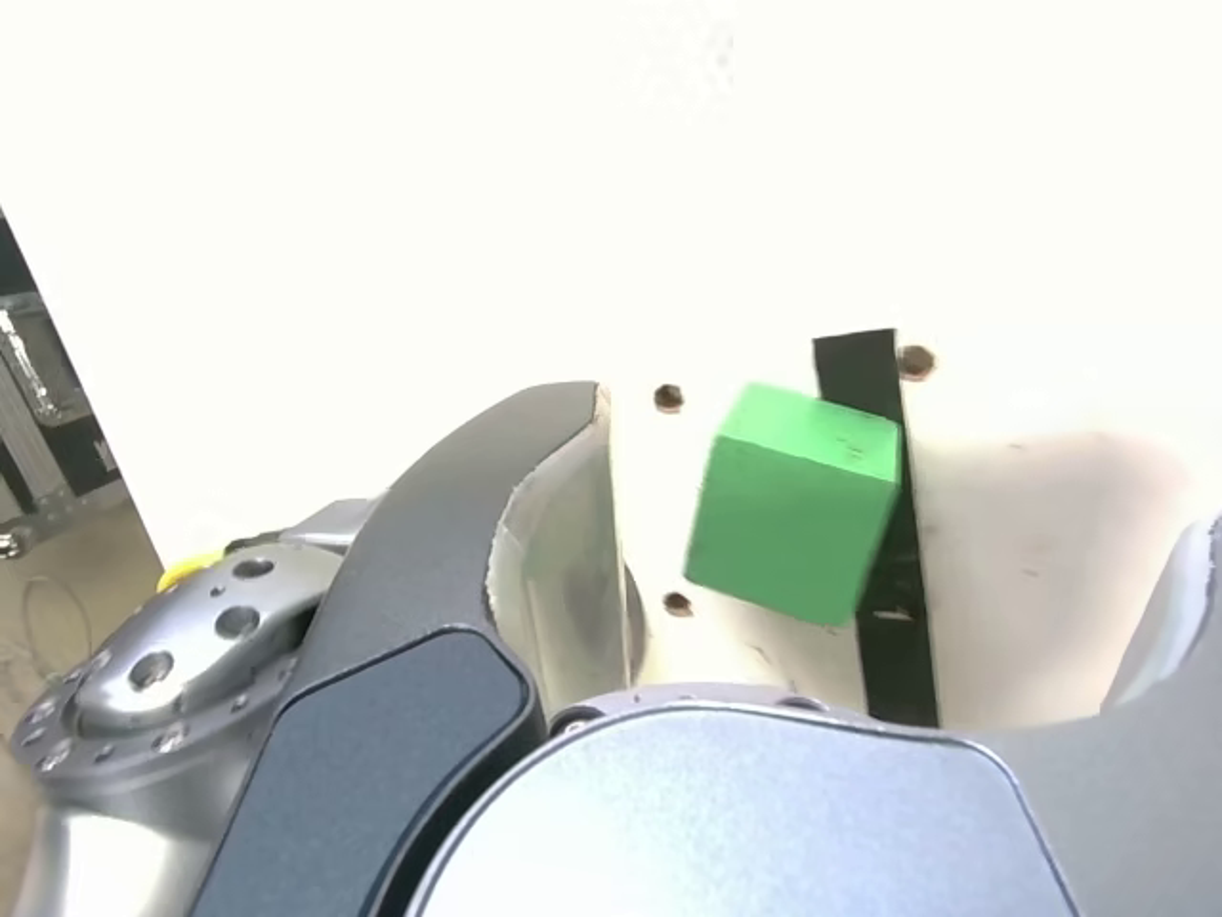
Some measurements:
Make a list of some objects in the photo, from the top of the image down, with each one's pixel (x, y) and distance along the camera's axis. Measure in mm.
- black tape strip: [860, 371], 188 mm
- black tape strip: [75, 444], 920 mm
- green cube: [799, 493], 163 mm

